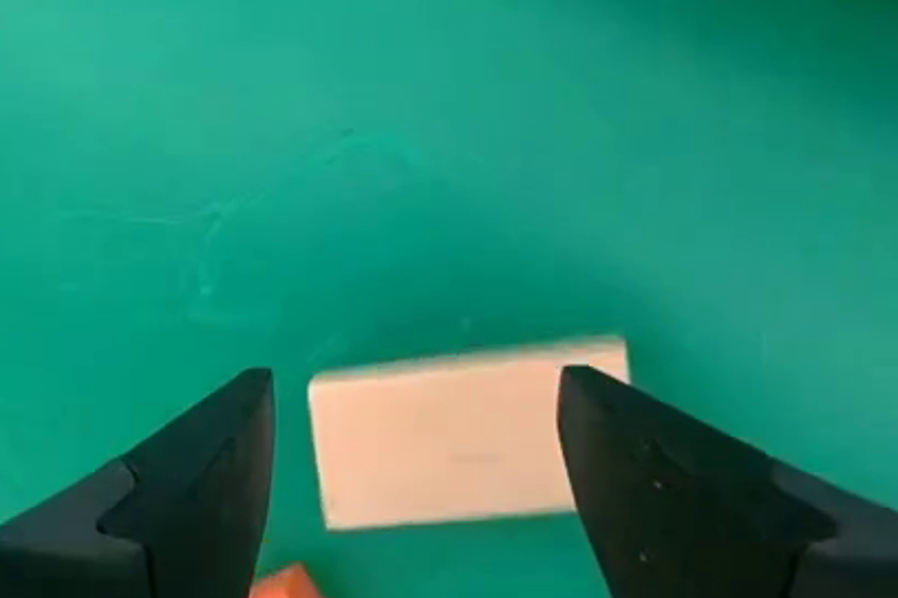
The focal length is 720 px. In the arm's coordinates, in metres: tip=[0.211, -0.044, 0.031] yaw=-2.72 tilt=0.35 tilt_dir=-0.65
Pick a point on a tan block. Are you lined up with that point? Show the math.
Tan block: at (471, 435)
Where the gripper would land: (424, 365)
Gap right in the picture ≈ 0.009 m
Gap up in the picture ≈ -0.013 m
Picture right, in the arm's axes = (cos(yaw), sin(yaw)) = (cos(-2.72), sin(-2.72)) = (-0.912, -0.409)
Picture up, in the arm's axes = (-sin(yaw), cos(yaw)) = (0.409, -0.912)
Move = gap right * picture right + gap up * picture up = 0.009 * (-0.912, -0.409) + (-0.013) * (0.409, -0.912) = (-0.014, 0.008) m
New position = tip + move = (0.211, -0.044) + (-0.014, 0.008) = (0.197, -0.036) m
Length of the move = sqrt((-0.014)^2 + 0.008^2) = 0.016 m
Lined up (within 0.02 m)? 0.016 < 0.02, so yes
